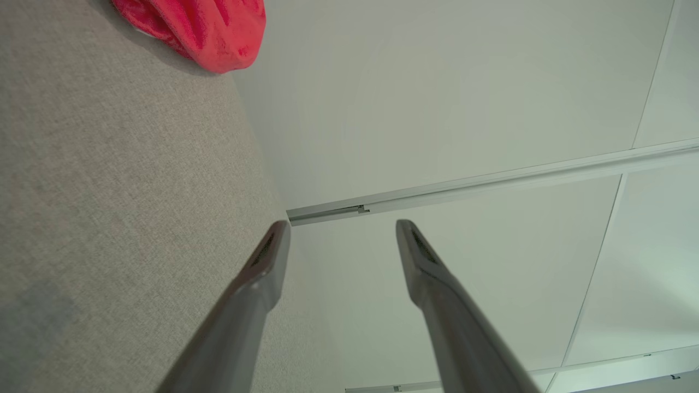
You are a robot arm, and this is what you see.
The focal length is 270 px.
[request] Can you tell if the spot at (x=125, y=261) is more than 100 mm away from the camera?
1. Yes
2. No
[reply] 1
[request] how far apart the spot at (x=432, y=105) and the spot at (x=60, y=307)
1. 387 mm
2. 712 mm
3. 114 mm
4. 210 mm
[reply] 2
[request] What's the z-distance of the spot at (x=462, y=18) from the camera?
1. 306 mm
2. 568 mm
[reply] 2
[request] Estimate how far the spot at (x=190, y=242) lies from the spot at (x=462, y=18) in the physical scene.
1. 1357 mm
2. 676 mm
[reply] 2
[request] Checking: how far is the spot at (x=631, y=302) from my camera right now?
1. 709 mm
2. 1048 mm
[reply] 2
[request] Looking at this photo, what's the depth of the spot at (x=190, y=242)?
1. 335 mm
2. 206 mm
[reply] 2
[request] For this image, is the camera closer to the spot at (x=60, y=307) or not, when compared with the spot at (x=432, y=105)?
1. No
2. Yes
[reply] 2
